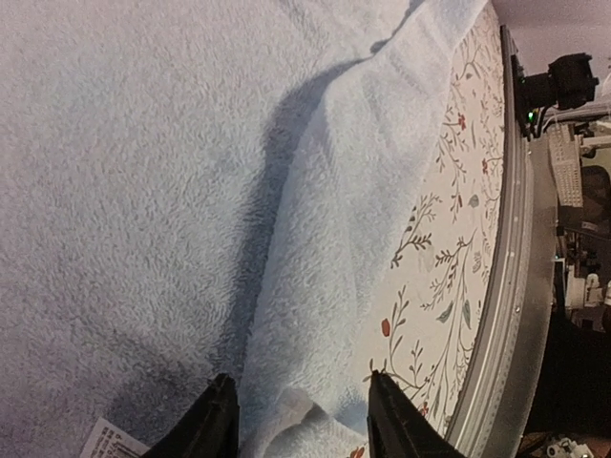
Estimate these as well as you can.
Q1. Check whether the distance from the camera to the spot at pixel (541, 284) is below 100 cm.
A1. Yes.

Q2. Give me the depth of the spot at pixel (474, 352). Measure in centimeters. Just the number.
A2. 27

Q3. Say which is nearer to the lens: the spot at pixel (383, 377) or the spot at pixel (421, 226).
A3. spot at pixel (383, 377)

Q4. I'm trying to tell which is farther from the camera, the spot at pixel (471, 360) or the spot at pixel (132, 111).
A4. spot at pixel (471, 360)

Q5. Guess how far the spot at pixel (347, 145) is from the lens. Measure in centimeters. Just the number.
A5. 15

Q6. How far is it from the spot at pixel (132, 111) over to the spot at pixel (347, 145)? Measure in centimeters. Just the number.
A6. 9

